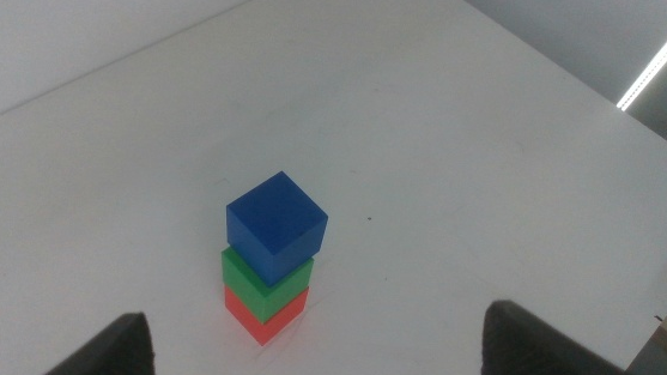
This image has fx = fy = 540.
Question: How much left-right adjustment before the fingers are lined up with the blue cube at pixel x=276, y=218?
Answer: Roughly 2.3 cm left for the blue cube at pixel x=276, y=218.

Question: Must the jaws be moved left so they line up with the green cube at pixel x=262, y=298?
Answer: Yes.

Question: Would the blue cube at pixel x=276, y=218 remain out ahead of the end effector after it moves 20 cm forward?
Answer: Yes.

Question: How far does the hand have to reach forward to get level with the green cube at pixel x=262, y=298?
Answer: Still 24.2 cm.

